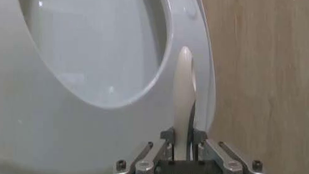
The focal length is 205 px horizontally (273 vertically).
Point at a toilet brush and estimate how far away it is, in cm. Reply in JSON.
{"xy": [184, 84], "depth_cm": 18.5}
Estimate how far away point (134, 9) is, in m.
0.366
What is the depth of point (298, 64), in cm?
52.2
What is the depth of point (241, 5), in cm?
65.4
